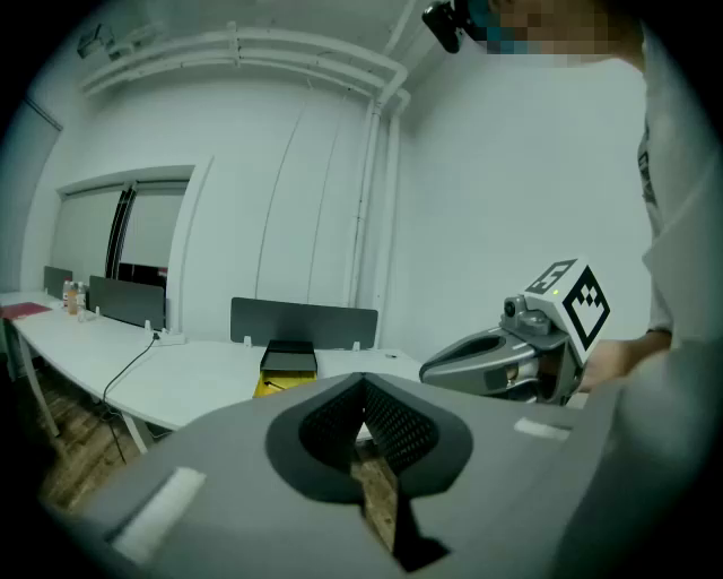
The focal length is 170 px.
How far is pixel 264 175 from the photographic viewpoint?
87.1cm

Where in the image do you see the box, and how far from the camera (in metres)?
[271,387], 0.476 metres

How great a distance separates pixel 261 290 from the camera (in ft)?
2.935

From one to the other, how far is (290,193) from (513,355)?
119.4cm

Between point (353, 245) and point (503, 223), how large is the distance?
2.589 ft

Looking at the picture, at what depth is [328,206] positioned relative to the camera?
3.356 ft

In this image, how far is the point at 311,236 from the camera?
0.991m

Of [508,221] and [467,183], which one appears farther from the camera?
[467,183]

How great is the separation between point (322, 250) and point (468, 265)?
81.9 centimetres

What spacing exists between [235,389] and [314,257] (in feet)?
2.564

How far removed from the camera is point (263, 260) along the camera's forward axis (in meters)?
0.896

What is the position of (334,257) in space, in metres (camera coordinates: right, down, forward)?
(-0.169, -0.195, 1.046)

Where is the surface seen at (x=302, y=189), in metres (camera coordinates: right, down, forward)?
(-0.380, -0.629, 0.961)

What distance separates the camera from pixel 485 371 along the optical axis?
0.375ft

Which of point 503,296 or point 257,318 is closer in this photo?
point 503,296

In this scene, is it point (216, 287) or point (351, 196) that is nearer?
point (216, 287)

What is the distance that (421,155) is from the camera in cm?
115.6

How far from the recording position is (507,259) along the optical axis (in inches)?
23.26
